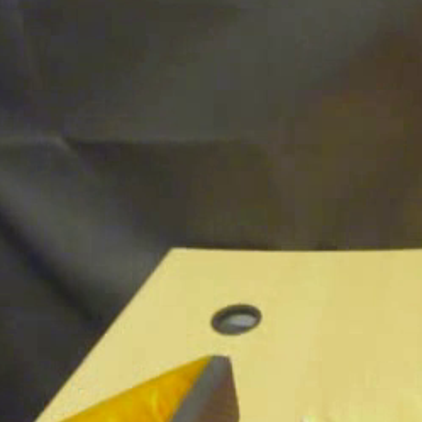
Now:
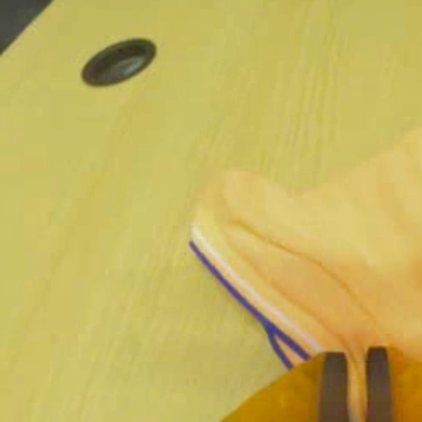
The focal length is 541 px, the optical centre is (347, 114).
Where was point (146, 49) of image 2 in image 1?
[253, 312]
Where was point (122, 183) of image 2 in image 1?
[260, 399]
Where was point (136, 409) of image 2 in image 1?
out of view
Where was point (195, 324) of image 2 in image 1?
out of view
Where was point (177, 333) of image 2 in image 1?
out of view
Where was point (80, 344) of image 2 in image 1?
out of view
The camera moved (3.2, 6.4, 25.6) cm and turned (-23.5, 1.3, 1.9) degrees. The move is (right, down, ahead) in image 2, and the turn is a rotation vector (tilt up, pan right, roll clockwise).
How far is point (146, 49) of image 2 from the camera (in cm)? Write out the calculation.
Match in image 1: (253, 312)
Lens distortion: too large to triangulate
Estimated depth ≈ 37.9 cm
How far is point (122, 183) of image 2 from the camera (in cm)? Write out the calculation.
Match in image 1: (260, 399)
Lens distortion: too large to triangulate
Estimated depth ≈ 26.4 cm
